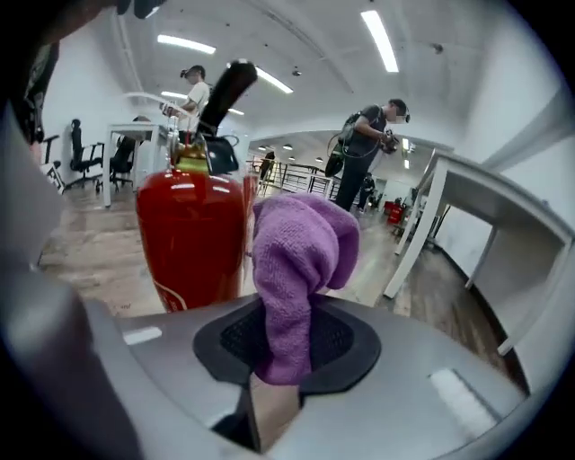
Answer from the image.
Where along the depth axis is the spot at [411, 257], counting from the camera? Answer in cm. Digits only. 49.2
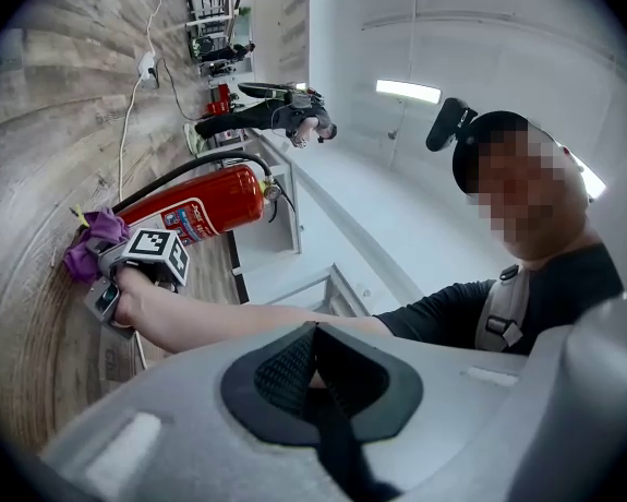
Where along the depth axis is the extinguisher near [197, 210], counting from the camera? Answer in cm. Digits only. 24.6
